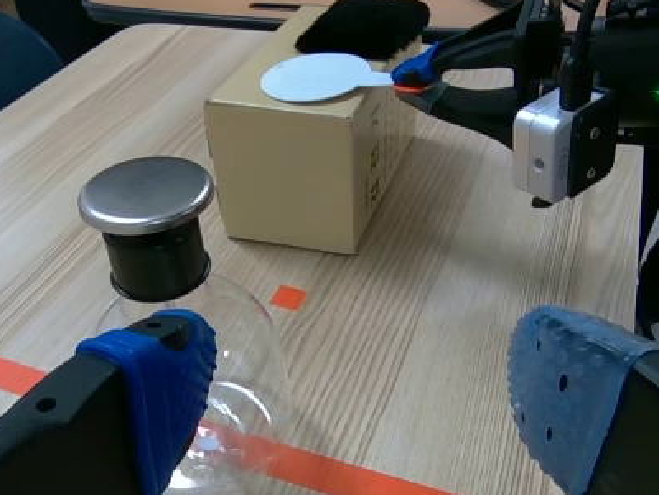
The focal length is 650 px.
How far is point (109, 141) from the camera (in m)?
0.59
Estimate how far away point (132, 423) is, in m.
0.11
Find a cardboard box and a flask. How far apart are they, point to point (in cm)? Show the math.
Cardboard box: pixel (303, 170), depth ~ 41.1 cm
Flask: pixel (144, 203), depth ~ 23.0 cm
Gap across the image ~ 7.5 cm
Depth gap = 41.1 - 23.0 = 18.1 cm
Straight-line distance = sqrt(gap across the image**2 + depth gap**2) = sqrt(7.5**2 + 18.1**2) = 19.6 cm
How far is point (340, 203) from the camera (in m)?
0.42
